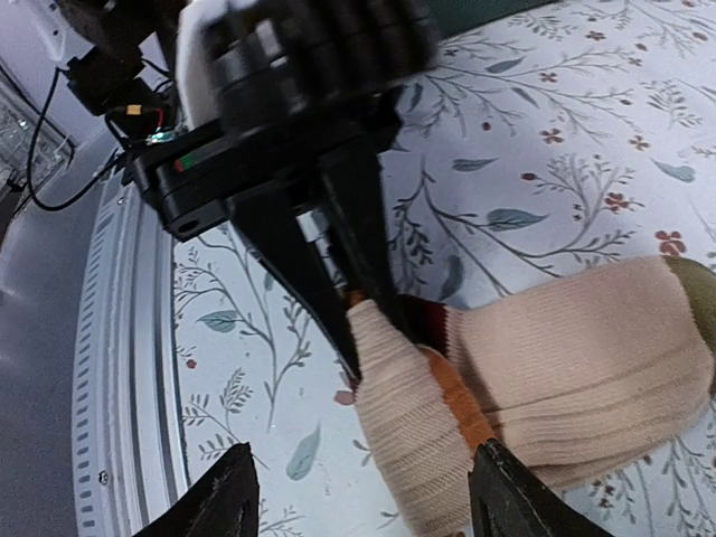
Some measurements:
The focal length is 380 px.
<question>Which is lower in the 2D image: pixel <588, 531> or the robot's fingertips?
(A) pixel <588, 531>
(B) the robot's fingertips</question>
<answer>A</answer>
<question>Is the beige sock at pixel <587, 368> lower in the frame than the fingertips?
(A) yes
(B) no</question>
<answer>B</answer>
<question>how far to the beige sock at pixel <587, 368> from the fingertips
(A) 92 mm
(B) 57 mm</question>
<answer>A</answer>
